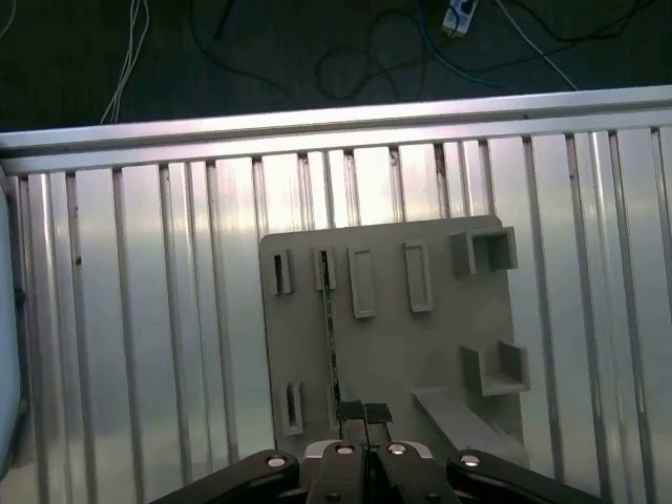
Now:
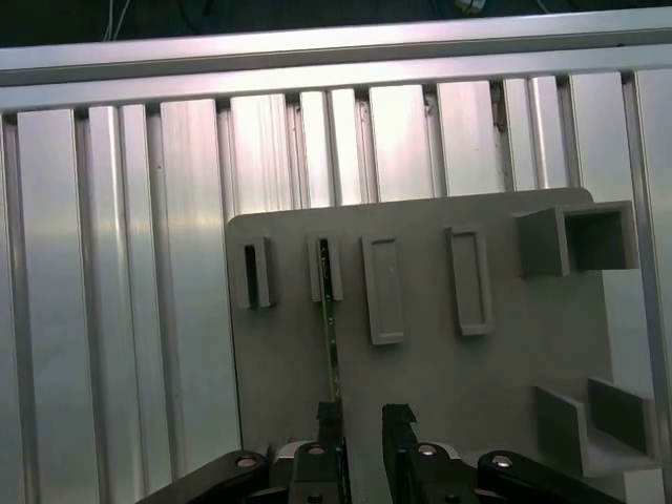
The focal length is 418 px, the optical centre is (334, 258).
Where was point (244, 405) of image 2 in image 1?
[272, 358]
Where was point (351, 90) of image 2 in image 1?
[341, 150]
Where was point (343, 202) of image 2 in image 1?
[336, 224]
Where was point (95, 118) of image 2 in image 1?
[172, 170]
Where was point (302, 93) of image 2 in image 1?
[309, 153]
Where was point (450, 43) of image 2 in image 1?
[408, 118]
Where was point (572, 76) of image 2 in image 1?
[489, 140]
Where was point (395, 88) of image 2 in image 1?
[370, 149]
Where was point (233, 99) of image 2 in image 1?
[263, 156]
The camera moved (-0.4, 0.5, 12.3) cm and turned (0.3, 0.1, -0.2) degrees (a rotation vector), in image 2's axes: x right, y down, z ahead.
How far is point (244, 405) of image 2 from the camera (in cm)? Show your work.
Match in image 1: (272, 358)
Lens distortion: small
Without the rotation = (272, 358) rotated by (-0.3, -0.1, 0.2) degrees = (271, 360)
Shift in y = 360 - 405 = -45 px
Pixels from centre = 360 - 258 = 102 px
Depth = (focal length * move down - pixels from centre * move ahead) / shift = (418 * 0.5 - 102 * 12.3) / (-45) = (209 - 1254.6) / (-45) = -1045.6 / (-45) = 23.2 cm
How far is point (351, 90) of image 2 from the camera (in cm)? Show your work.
Match in image 1: (341, 150)
Lens distortion: small
Without the rotation = (341, 150) rotated by (-0.3, -0.1, 0.2) degrees = (341, 152)
Shift in y = 152 - 90 = 62 px
Pixels from centre = 152 - 258 = -106 px
Depth = (focal length * move down - pixels from centre * move ahead) / shift = (418 * 0.5 - (-106) * 12.3) / 62 = (209 - (-1303.8)) / 62 = 1512.8 / 62 = 24.4 cm
